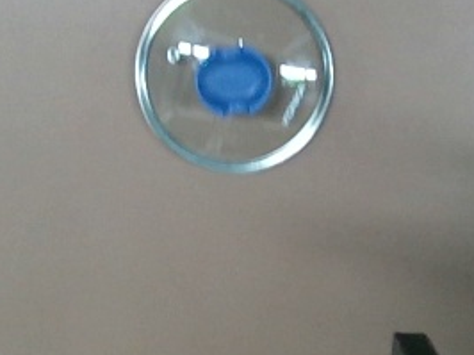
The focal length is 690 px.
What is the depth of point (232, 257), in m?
0.631
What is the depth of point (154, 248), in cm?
63.2
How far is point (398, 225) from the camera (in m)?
0.624
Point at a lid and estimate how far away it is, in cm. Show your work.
Location: (236, 57)
Edges: (136, 74), (332, 74)
Apparent span = 332 - 136 = 196 px
Actual span ≈ 17.2 cm
Distance = focal length × actual span / apparent span = 690 × 17.2 / 196 = 60.6 cm
